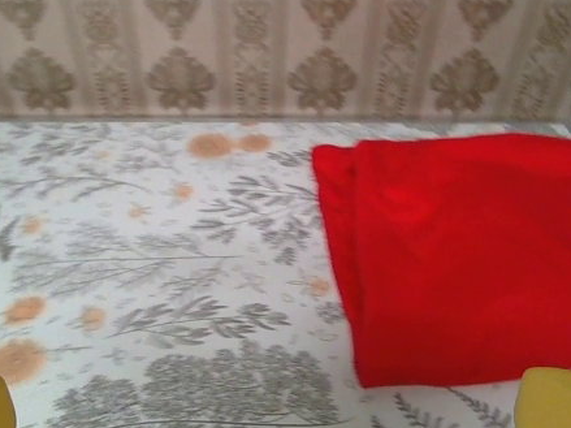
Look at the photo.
Please identify which of the red t-shirt at pixel 489,268 and the spot at 190,72 is nearest the camera. Tell me briefly.
The closer one is the red t-shirt at pixel 489,268.
Need the closer of the spot at 338,393 and the spot at 539,422 to the camera. Tell me briefly.
The spot at 539,422 is nearer.
From the camera's point of view, is the spot at 194,194 more than 70 cm away? Reply YES or NO.
NO
